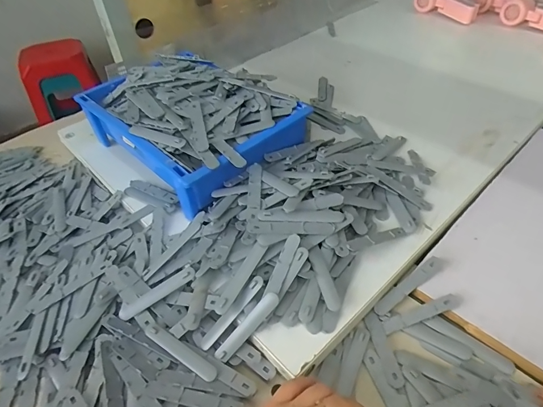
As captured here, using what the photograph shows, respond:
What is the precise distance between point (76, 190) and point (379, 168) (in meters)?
0.445

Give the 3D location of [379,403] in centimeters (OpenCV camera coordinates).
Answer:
(10.2, 18.9, 34.8)

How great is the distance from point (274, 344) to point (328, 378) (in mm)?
69

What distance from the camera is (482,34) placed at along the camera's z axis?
0.836 meters

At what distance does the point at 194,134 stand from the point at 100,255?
0.189 meters

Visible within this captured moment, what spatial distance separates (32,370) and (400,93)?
0.689 m

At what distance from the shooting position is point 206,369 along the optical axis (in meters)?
0.364

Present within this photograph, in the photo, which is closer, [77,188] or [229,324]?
[229,324]

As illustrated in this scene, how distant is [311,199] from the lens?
16.79 inches

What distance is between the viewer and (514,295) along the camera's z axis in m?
0.395

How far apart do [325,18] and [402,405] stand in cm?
85.3

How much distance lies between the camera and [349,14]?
3.061 ft

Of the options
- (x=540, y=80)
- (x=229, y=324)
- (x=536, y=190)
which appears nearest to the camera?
(x=229, y=324)

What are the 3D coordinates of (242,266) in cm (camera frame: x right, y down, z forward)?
(-3.0, 6.6, 38.9)

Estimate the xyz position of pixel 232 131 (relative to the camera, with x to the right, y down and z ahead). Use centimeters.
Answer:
(-4.8, -8.8, 44.9)

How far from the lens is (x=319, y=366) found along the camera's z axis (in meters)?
0.369

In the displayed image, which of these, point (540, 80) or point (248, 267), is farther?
point (540, 80)

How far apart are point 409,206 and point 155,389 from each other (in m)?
0.354

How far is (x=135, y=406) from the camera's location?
1.131 ft

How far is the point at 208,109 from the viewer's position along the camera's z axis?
475 millimetres

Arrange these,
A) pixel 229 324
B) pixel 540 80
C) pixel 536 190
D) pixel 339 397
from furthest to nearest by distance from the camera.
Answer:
1. pixel 540 80
2. pixel 536 190
3. pixel 229 324
4. pixel 339 397

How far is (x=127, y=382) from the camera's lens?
1.183 feet

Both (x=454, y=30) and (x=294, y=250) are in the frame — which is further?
(x=454, y=30)
